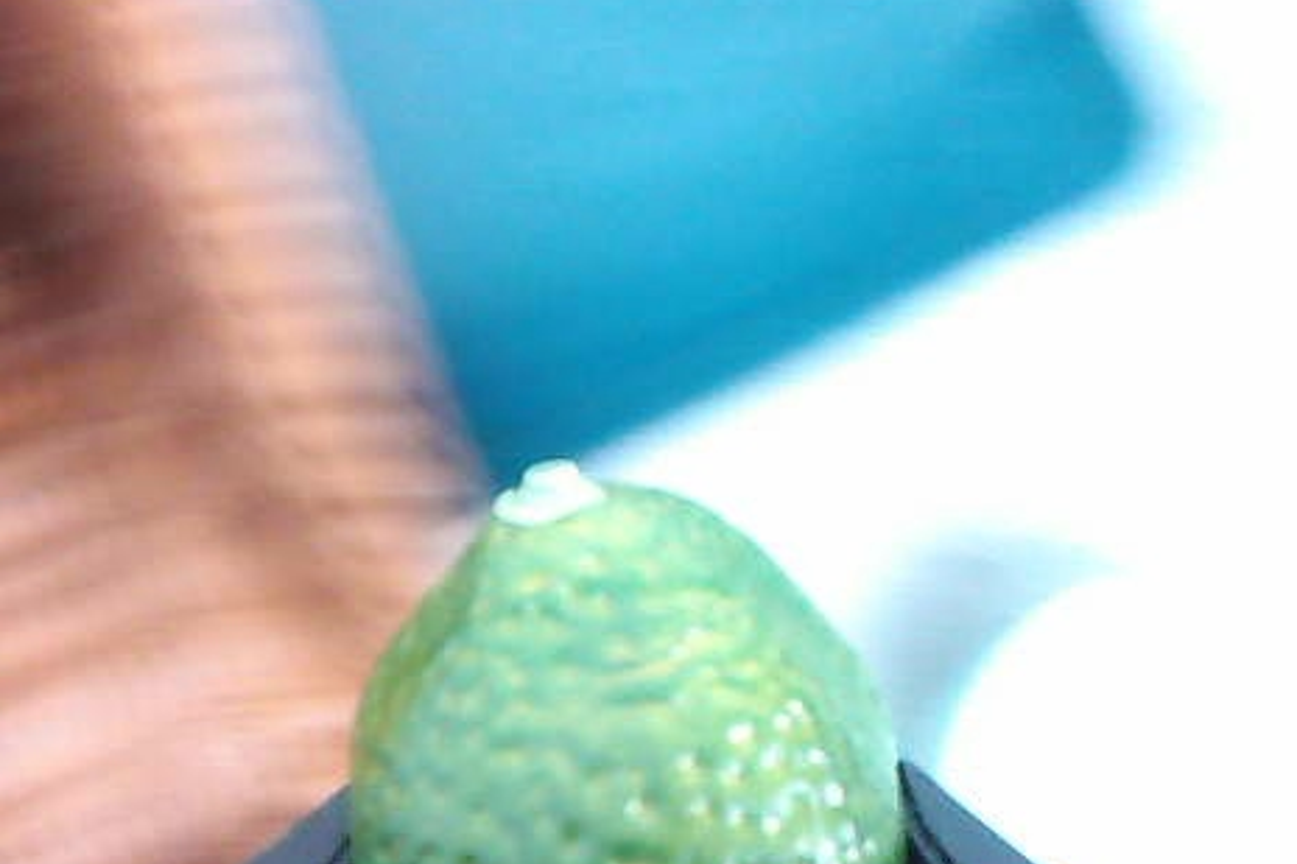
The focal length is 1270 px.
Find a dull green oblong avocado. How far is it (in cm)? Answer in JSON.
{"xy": [627, 806], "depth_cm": 8.5}
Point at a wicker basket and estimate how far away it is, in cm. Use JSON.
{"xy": [104, 476], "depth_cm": 26.9}
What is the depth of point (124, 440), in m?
0.271
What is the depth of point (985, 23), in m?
0.368
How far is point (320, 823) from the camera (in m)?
0.108
